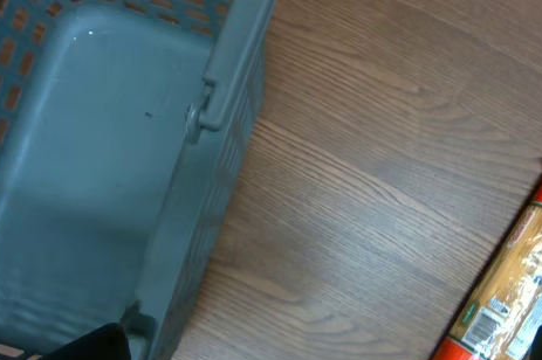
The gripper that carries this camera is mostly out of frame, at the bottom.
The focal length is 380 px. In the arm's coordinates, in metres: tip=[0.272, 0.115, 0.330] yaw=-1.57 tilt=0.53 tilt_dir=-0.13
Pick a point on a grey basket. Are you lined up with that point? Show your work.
Grey basket: pixel (104, 89)
Where the gripper would land: (299, 262)
Error right in the image ~ -0.218 m
Error up in the image ~ 0.189 m
Image right, in the arm's axes = (cos(yaw), sin(yaw)) = (cos(-1.57), sin(-1.57)) = (0.001, -1.000)
Image up, in the arm's axes = (-sin(yaw), cos(yaw)) = (1.000, 0.001)
Move = error right * image right + error up * image up = -0.218 * (0.001, -1.000) + 0.189 * (1.000, 0.001) = (0.189, 0.218) m
Target = tip + move = (0.272, 0.115) + (0.189, 0.218) = (0.461, 0.333) m
Distance to move = sqrt(0.189**2 + 0.218**2) = 0.289 m
Lined up (within 0.02 m)? 0.289 >= 0.02, so no
